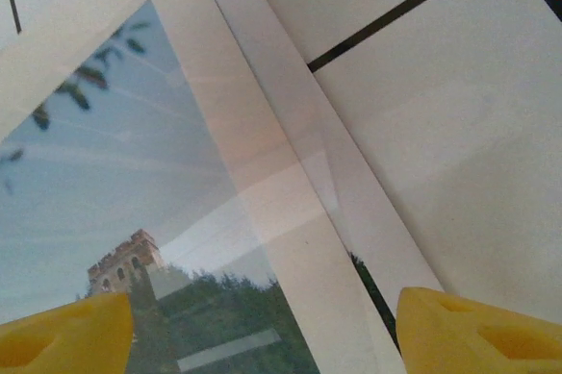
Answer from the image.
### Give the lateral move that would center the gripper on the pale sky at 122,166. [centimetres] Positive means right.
-5.9

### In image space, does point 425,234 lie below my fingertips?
no

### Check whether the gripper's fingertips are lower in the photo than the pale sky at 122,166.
yes

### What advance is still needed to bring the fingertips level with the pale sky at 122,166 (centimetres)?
7.9

